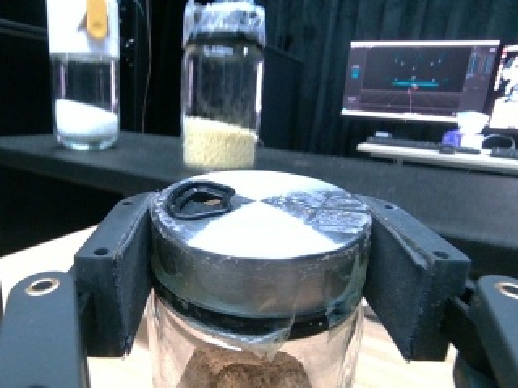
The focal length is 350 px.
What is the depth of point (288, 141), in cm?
206.8
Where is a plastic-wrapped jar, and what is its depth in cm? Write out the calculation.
Location: (224, 33)
Edge pixels: (181, 83), (260, 86)
Size in pixels = √((260 − 181)² + (86 − 83)²) = 79 px
True size ≈ 5.5 cm
Depth = focal length × true size / size in pixels = 350 × 5.5 / 79 = 24.4 cm
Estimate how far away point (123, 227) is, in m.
0.078
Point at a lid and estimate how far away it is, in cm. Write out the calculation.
Location: (259, 233)
Edge pixels: (154, 239), (366, 249)
Size in pixels = √((366 − 154)² + (249 − 239)²) = 212 px
True size ≈ 4.7 cm
Depth = focal length × true size / size in pixels = 350 × 4.7 / 212 = 7.8 cm
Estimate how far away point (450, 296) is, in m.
0.068
